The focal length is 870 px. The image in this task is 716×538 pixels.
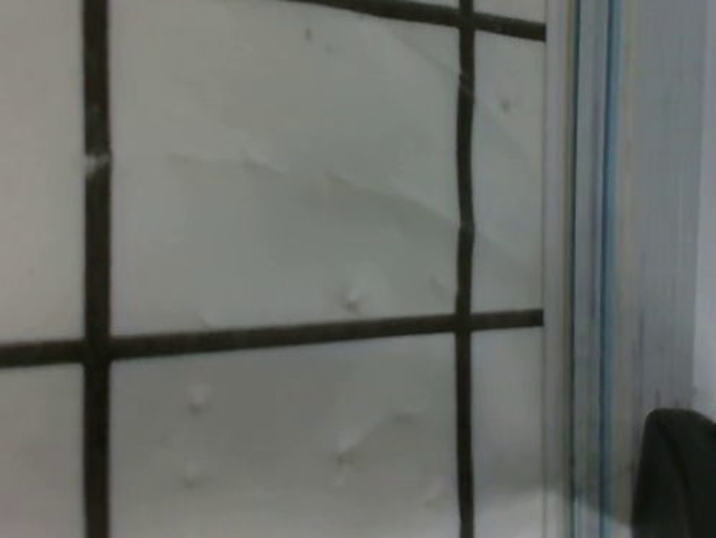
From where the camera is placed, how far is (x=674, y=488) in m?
0.096

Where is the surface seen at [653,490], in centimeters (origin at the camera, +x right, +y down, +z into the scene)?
(3.6, 2.7, 10.7)

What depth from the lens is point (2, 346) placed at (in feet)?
0.362

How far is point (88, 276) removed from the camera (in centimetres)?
11.4

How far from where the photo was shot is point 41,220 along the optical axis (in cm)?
11.2

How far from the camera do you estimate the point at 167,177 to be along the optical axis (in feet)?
0.387

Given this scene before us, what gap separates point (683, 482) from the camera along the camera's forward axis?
92 mm

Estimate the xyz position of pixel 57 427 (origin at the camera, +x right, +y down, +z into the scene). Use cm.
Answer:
(-3.9, 2.0, 11.4)

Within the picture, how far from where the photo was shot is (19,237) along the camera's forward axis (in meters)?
0.110

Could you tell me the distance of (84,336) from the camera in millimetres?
114

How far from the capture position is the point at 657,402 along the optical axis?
0.139 metres
